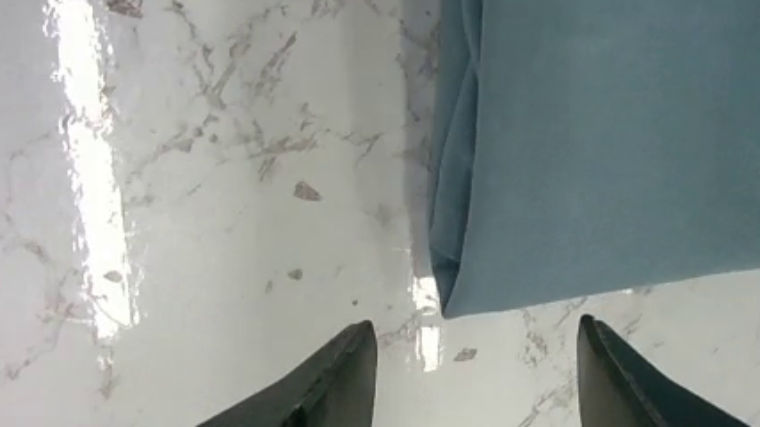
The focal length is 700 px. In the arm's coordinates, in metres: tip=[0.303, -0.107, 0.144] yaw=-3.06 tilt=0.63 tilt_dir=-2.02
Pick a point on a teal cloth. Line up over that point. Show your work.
Teal cloth: pixel (711, 15)
Where the gripper would land: (355, 185)
Offset right in the image ≈ 0.147 m
Offset up in the image ≈ 0.061 m
Image right, in the arm's axes = (cos(yaw), sin(yaw)) = (cos(-3.06), sin(-3.06)) = (-0.997, -0.082)
Image up, in the arm's axes = (-sin(yaw), cos(yaw)) = (0.082, -0.997)
Move = offset right × image right + offset up × image up = 0.147 × (-0.997, -0.082) + 0.061 × (0.082, -0.997) = (-0.142, -0.073) m
Target = tip + move = (0.303, -0.107) + (-0.142, -0.073) = (0.161, -0.180) m
Length of the move = √((-0.142)² + (-0.073)²) = 0.160 m
Already lined up (within 0.02 m)? 0.160 ≥ 0.02, so no
